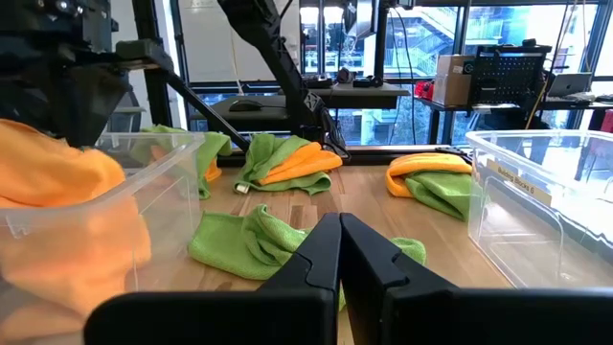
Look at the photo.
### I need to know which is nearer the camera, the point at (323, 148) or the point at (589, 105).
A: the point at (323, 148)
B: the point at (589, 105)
A

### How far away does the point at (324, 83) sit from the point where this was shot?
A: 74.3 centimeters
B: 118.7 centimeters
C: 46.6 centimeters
B

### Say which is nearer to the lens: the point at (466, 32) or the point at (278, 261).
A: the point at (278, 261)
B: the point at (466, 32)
A

